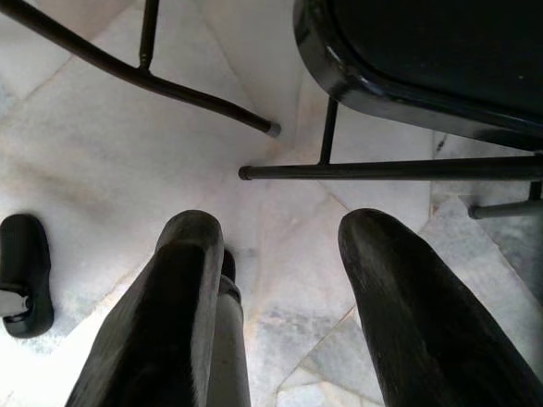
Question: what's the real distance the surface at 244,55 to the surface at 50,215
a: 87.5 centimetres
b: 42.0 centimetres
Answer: b

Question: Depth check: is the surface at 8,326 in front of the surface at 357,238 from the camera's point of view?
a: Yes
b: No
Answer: b

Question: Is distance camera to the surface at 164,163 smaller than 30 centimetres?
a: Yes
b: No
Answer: b

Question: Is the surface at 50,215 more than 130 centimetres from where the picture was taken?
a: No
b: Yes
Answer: a

